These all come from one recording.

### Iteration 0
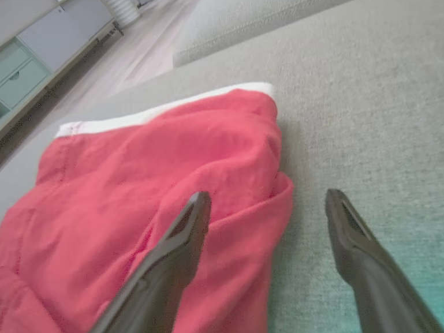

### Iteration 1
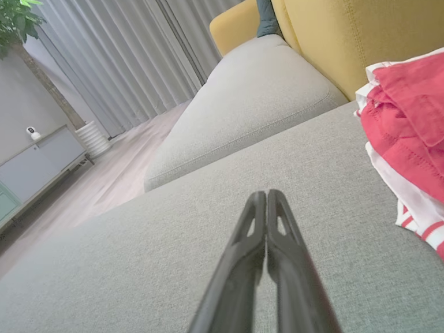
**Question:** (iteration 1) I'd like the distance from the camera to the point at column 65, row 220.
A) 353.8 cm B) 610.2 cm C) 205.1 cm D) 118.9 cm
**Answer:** C

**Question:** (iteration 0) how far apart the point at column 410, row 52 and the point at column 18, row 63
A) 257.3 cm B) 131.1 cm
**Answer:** A

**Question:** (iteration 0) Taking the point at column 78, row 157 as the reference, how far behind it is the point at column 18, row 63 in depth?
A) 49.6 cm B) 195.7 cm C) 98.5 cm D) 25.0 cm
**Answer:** B

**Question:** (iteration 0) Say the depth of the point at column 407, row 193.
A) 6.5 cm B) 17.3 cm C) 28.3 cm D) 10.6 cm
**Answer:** D

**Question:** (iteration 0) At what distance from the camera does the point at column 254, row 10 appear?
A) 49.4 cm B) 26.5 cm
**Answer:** A

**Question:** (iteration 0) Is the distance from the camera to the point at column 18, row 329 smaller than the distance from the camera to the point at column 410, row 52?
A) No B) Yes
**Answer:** B

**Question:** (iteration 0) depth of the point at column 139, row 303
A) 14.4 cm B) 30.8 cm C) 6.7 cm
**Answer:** C

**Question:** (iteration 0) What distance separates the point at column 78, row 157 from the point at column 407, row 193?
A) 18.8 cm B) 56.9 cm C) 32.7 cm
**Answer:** A

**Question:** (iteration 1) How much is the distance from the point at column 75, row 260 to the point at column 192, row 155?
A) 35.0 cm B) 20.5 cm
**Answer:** A

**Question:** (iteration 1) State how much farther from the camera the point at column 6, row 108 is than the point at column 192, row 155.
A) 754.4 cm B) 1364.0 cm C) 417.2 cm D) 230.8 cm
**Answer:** D

